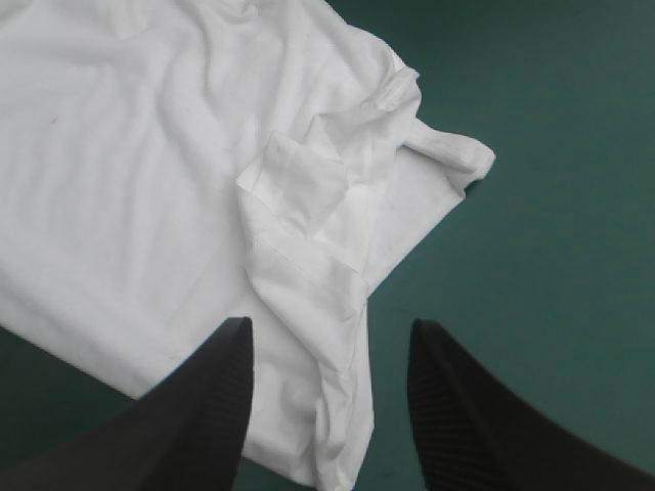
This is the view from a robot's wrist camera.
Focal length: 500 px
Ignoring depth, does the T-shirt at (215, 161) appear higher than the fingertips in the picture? Yes.
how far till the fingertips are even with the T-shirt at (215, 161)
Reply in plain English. Only counting the approach direction, the T-shirt is forward of the fingertip plane by 26.5 cm.
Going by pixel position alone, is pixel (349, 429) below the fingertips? Yes.
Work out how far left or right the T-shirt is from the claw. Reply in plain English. Measured sideways from the fingers, the position of the T-shirt is 8.5 cm left.
